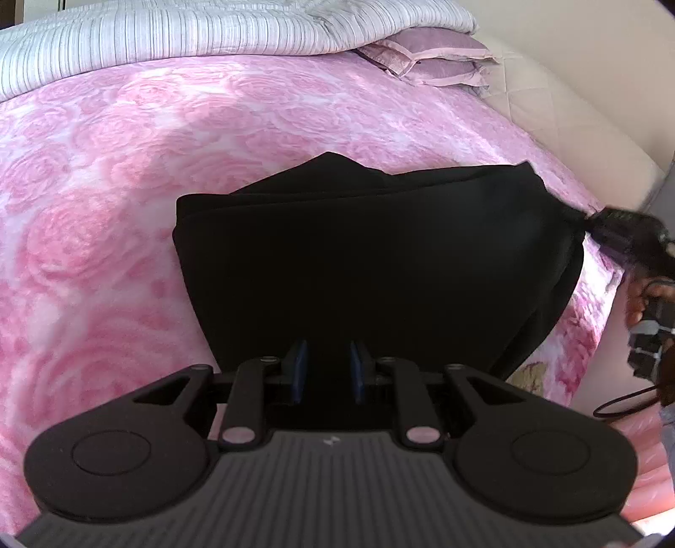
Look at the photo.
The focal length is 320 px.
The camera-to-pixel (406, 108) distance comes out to 23.5 inches.
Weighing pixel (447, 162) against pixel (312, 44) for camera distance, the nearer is pixel (447, 162).
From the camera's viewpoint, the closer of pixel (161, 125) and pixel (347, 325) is pixel (347, 325).
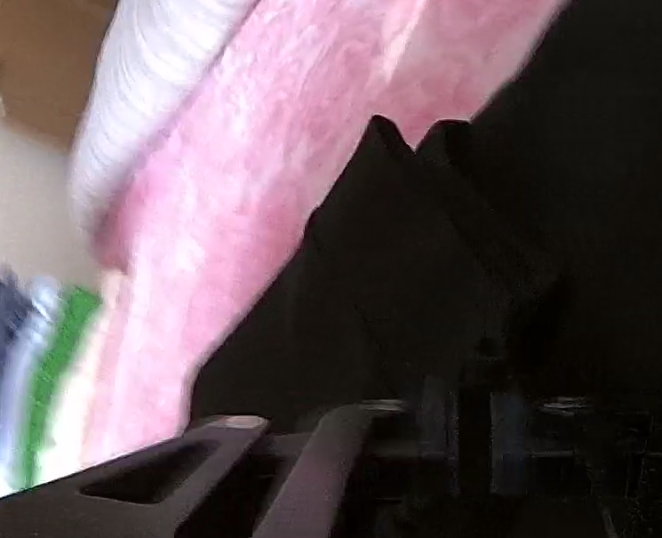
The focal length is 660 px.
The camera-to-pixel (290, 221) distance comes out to 15.4 inches.
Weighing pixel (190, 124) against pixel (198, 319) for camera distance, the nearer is pixel (198, 319).
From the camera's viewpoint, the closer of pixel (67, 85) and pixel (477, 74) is pixel (477, 74).
